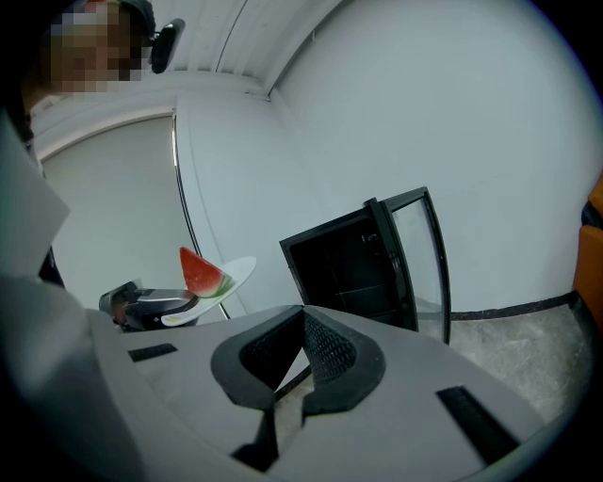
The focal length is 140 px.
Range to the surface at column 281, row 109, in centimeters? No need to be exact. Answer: 114 centimeters.
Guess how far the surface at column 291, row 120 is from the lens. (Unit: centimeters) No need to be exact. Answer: 111 centimeters.
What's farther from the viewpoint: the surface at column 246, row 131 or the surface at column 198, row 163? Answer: The surface at column 246, row 131.
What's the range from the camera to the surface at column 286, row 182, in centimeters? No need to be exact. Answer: 109 centimeters.
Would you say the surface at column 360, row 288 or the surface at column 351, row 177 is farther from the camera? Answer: The surface at column 351, row 177.
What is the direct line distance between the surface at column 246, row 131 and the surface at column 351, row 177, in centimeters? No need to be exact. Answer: 94 centimeters.
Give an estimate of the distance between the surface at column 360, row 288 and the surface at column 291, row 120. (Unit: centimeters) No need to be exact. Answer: 150 centimeters.
